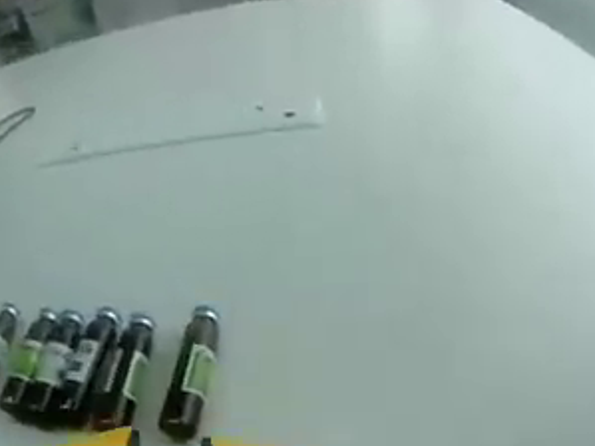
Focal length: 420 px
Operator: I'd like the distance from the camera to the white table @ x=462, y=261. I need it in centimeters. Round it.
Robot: 23 cm or so.
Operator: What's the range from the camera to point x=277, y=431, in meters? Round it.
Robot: Roughly 0.17 m from the viewpoint.
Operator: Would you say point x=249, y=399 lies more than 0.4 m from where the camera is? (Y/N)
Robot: N
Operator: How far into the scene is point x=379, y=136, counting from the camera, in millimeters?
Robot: 344 mm or so.
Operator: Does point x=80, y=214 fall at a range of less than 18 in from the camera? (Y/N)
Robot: Y
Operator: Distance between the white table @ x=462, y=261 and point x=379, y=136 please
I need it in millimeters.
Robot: Approximately 146 mm.
